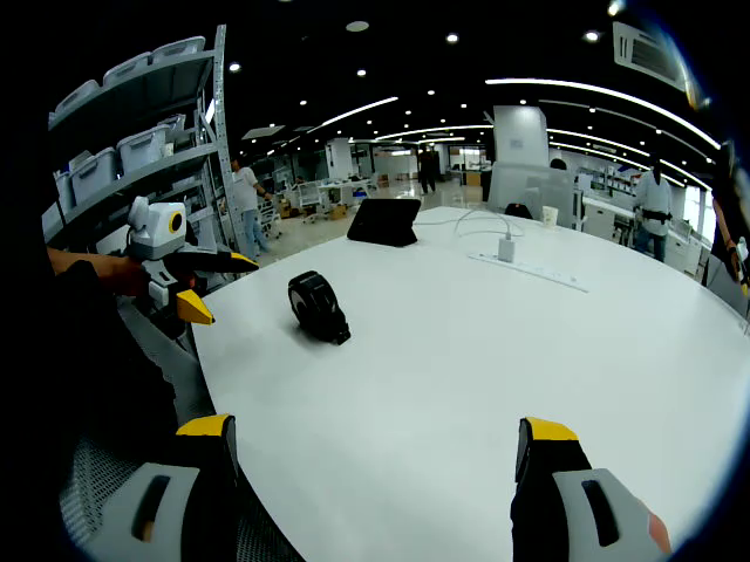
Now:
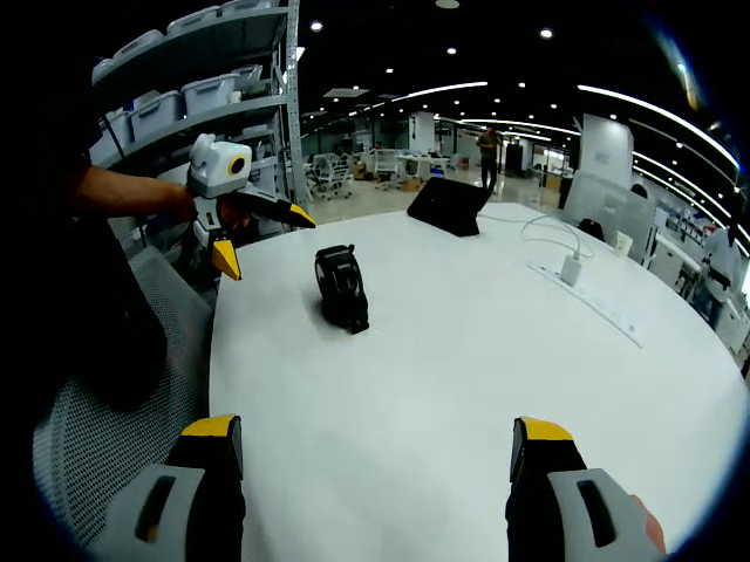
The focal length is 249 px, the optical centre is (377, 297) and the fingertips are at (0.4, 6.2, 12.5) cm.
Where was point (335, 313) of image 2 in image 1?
[319, 330]
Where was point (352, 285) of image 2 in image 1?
[329, 301]
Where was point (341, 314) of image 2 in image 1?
[325, 329]
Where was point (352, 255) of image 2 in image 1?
[321, 277]
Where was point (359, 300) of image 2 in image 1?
[336, 315]
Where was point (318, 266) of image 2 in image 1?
[293, 293]
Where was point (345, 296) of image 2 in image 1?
[324, 314]
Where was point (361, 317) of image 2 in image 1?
[342, 328]
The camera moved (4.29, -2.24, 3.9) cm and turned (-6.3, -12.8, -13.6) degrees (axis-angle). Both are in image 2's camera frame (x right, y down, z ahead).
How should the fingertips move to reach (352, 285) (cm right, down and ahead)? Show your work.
In image 1: (329, 301)
Lens distortion: small
Corrected for the turn = (329, 301) rotated by (6.3, 12.8, 13.6) degrees = (388, 269)
Shift in x = 388 - 352 = 36 px
Pixels from centre = 388 - 377 = 11 px
Depth = (focal length * move right - pixels from centre * move ahead) / shift = (249 * 4.29 - 11 * 3.9) / 36 = (1068.21 - 42.9) / 36 = 1025.31 / 36 = 28.5 cm
Right of the camera = (x - centre x) * depth / focal length = (352 - 377) * 28.5 / 249 = -2.9 cm
Down from the camera = (y - centre y) * depth / focal length = (285 - 297) * 28.5 / 249 = -1.4 cm
From the fingertips = (right, down, depth) - fingertips = (-2.9, -1.4, 28.5) - (0.4, 6.2, 12.5) = (-3.3, -7.6, 16.0) cm
Between the fingers? no
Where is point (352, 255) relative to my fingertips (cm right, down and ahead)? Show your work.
In image 1: (321, 277)
Lens distortion: small
Corrected for the turn = (321, 277) rotated by (6.3, 12.8, 13.6) degrees = (386, 244)
Shift in x = 386 - 352 = 34 px
Pixels from centre = 386 - 377 = 9 px
Depth = (focal length * move right - pixels from centre * move ahead) / shift = (249 * 4.29 - 9 * 3.9) / 34 = (1068.21 - 35.1) / 34 = 1033.11 / 34 = 30.4 cm
Right of the camera ≈ -3.2 cm
Down from the camera ≈ -5.1 cm
From the fingertips = (right, down, depth) - fingertips = (-3.2, -5.1, 30.4) - (0.4, 6.2, 12.5) = (-3.6, -11.3, 17.9) cm
Between the fingers? no
